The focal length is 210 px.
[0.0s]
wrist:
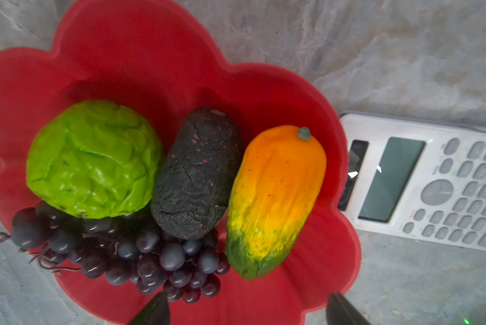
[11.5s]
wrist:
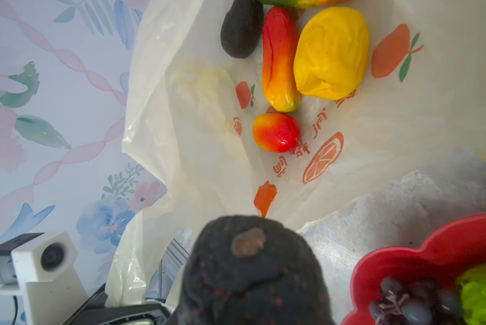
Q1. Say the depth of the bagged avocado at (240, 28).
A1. Approx. 0.292 meters.

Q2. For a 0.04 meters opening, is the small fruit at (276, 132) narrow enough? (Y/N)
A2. N.

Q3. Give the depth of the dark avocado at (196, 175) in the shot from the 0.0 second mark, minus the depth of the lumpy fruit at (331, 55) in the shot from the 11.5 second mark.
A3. -0.075 meters.

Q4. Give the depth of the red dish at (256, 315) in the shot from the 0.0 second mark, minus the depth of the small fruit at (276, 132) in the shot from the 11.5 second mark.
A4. -0.081 meters.

